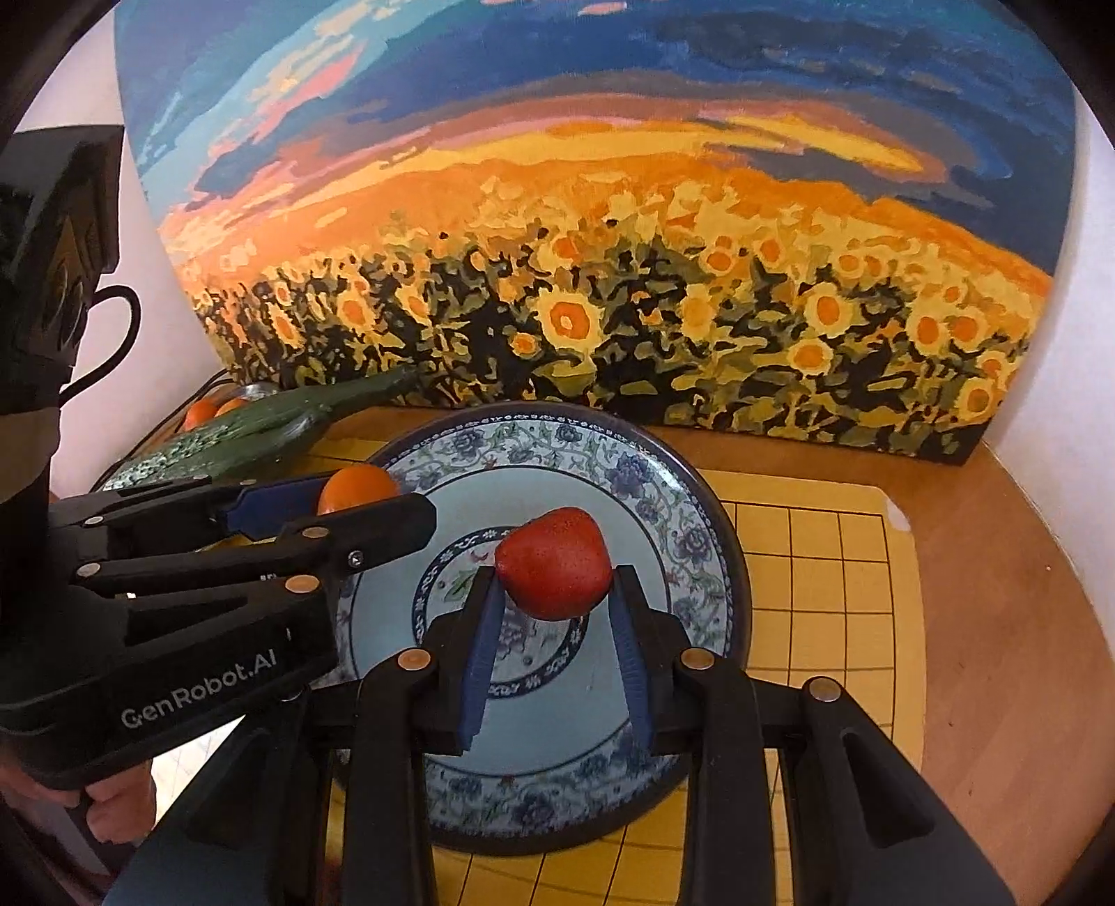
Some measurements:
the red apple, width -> 2.8 centimeters
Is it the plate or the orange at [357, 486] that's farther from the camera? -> the orange
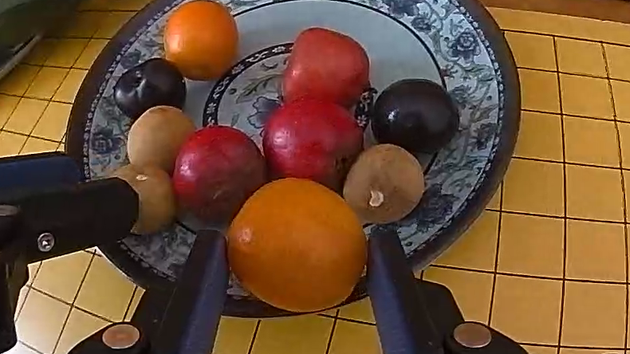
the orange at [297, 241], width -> 3.4 centimeters
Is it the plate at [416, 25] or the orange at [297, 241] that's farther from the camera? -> the plate
